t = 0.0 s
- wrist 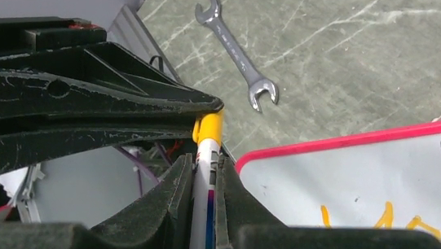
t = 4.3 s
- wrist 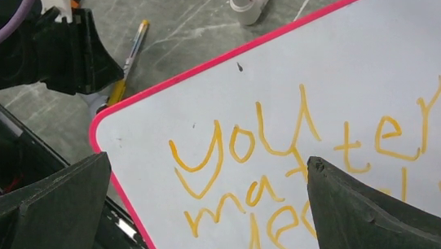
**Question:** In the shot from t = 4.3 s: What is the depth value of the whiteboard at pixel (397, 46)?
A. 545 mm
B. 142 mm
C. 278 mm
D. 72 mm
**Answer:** C. 278 mm

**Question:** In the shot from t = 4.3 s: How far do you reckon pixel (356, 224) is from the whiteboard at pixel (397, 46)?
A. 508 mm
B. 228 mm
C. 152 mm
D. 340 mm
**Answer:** B. 228 mm

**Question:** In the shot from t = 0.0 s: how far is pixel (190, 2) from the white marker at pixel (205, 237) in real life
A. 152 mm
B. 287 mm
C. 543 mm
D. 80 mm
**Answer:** C. 543 mm

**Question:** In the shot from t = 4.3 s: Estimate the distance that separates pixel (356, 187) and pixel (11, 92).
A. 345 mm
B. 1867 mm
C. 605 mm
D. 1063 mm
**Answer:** C. 605 mm

